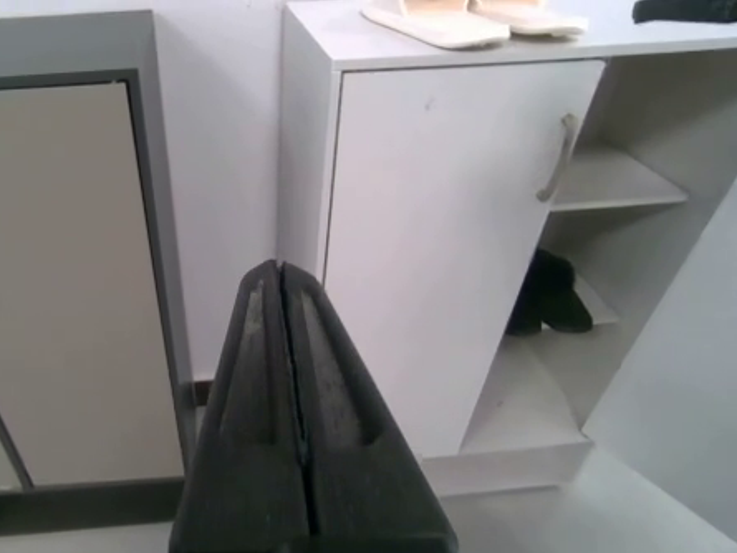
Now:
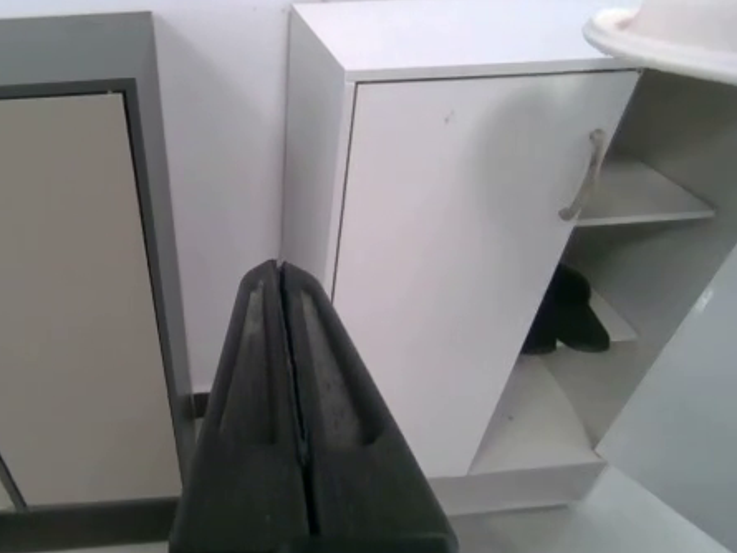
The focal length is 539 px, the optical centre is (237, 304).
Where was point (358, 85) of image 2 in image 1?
[344, 74]
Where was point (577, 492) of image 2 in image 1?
[566, 473]
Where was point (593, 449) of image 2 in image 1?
[580, 430]
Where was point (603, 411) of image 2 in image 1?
[589, 392]
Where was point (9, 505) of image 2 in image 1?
[16, 485]
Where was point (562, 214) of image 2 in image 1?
[538, 195]
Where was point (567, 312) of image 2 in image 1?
[551, 296]
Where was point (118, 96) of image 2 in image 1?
[121, 86]
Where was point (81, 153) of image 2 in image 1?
[87, 139]
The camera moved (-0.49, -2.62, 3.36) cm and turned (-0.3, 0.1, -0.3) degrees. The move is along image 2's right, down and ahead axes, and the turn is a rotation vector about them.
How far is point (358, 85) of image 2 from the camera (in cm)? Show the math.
In image 1: (344, 74)
Lens distortion: small
With the camera's turn undone = (344, 74) rotated by (0.3, -0.1, 0.3) degrees = (344, 71)
Shift in x = 344 − 358 = -14 px
Pixels from centre = 344 − 237 = 107 px
Depth = (focal length × move right − pixels from centre × move ahead) ÷ shift = (539 × (-0.49) − 107 × 3.36) ÷ (-14) = (-264.11 − 359.52) ÷ (-14) = -623.63 ÷ (-14) = 44.5 cm
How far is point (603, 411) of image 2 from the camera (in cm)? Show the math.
In image 1: (589, 392)
Lens distortion: small
With the camera's turn undone = (589, 392) rotated by (0.3, -0.1, 0.3) degrees = (587, 391)
Shift in y = 391 − 411 = -20 px
Pixels from centre = 391 − 304 = 87 px
Depth = (focal length × move down − pixels from centre × move ahead) ÷ shift = (539 × (-2.62) − 87 × 3.36) ÷ (-20) = (-1412.18 − 292.32) ÷ (-20) = -1704.5 ÷ (-20) = 85.2 cm
